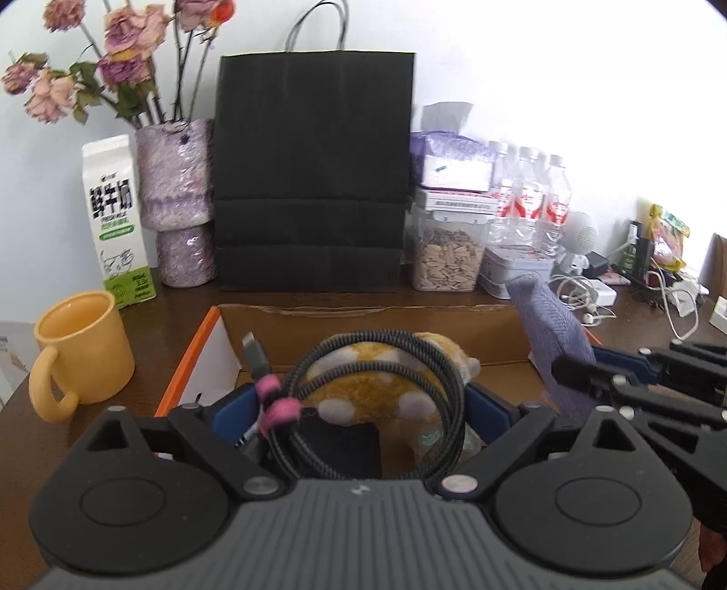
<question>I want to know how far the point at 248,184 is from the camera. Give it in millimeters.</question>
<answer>401 millimeters.</answer>
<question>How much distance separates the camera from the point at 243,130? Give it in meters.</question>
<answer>0.369 meters.</answer>
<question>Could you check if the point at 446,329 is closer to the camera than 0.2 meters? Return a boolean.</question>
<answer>False</answer>
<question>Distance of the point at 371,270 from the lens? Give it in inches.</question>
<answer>18.0 inches.</answer>
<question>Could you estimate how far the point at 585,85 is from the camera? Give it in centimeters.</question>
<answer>43.7 centimeters.</answer>
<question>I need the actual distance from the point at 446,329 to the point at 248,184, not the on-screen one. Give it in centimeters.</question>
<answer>30.1 centimeters.</answer>
